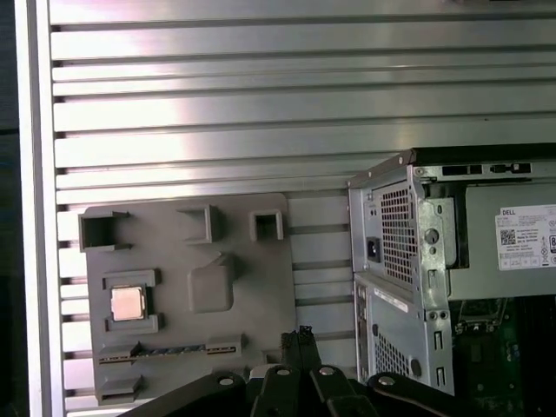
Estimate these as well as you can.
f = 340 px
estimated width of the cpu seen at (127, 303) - 3.4 centimeters
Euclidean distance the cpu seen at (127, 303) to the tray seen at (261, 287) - 14.0 centimeters
